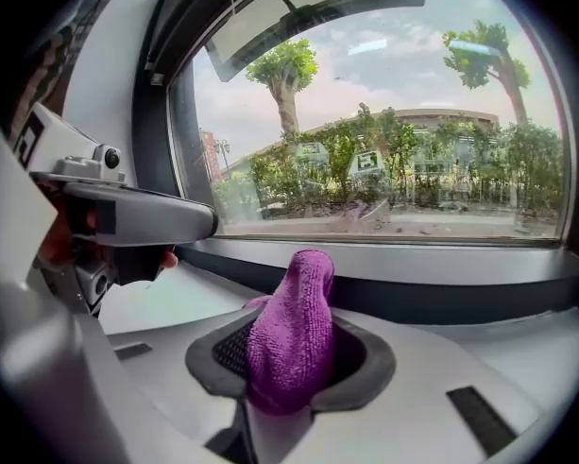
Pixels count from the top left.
(1) Depth of pixel (x=311, y=164) from the viewer?
Solution: Around 190mm
(2) Tell me how far into the scene pixel (x=240, y=274) sits, measured from the camera.
Solution: Around 205mm
(3) From the camera's point of view, which is nearer: pixel (x=175, y=321) or pixel (x=166, y=291)?
Solution: Pixel (x=175, y=321)
(4) What's the camera's distance to pixel (x=379, y=230)?
Solution: Around 164mm
(5) Between pixel (x=366, y=196) and pixel (x=240, y=274), what's the distance?
Solution: Around 207mm
(6) How far away does pixel (x=366, y=196) sit from the point where this was shot?
Solution: Around 164mm
(7) Compute the depth of pixel (x=271, y=147) in camera coordinates.
Solution: Around 215mm
